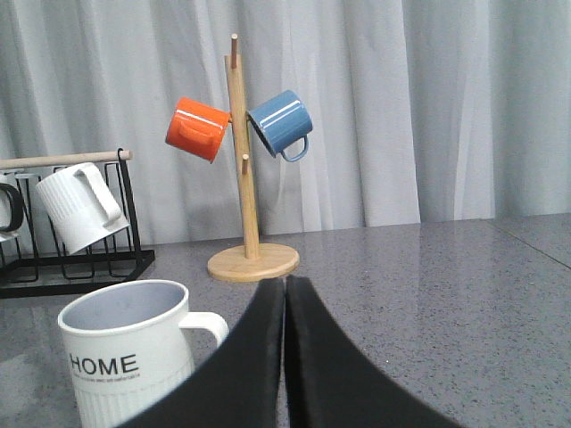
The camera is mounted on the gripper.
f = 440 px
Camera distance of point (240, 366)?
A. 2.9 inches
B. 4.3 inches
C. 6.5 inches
A
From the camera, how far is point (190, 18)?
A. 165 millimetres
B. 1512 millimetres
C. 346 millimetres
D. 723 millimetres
D
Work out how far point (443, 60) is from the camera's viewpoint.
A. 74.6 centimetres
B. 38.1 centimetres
A
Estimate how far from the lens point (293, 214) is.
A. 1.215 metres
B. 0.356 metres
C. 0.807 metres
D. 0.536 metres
C
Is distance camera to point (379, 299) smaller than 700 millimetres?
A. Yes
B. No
A
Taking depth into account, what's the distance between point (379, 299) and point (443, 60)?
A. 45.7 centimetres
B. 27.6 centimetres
A
